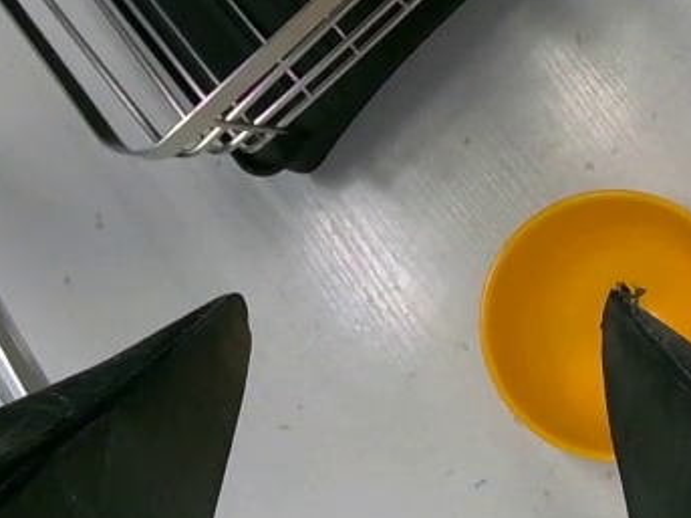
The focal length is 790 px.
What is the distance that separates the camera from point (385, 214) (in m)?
0.41

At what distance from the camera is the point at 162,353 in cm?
11.4

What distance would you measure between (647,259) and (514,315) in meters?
0.06

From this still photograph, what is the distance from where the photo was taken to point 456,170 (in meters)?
0.40

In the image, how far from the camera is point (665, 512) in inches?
3.91

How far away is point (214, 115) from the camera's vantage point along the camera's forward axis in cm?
29.6

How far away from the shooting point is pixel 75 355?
0.49 m

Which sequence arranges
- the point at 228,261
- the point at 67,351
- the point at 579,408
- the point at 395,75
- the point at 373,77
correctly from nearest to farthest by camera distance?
the point at 579,408, the point at 373,77, the point at 395,75, the point at 228,261, the point at 67,351

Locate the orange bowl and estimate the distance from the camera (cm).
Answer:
(565, 343), 35.5 cm

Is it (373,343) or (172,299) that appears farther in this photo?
(172,299)

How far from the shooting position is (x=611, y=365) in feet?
0.44

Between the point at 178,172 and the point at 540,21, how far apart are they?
21.9 centimetres

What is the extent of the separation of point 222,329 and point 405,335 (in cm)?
28.0

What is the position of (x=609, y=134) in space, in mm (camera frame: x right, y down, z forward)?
(129, -61, 371)

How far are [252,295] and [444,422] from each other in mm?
126

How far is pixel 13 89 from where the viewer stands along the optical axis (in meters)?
0.51

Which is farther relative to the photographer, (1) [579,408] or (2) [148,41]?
(2) [148,41]

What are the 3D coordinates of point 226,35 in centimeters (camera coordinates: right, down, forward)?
(-6.1, -11.7, 41.8)
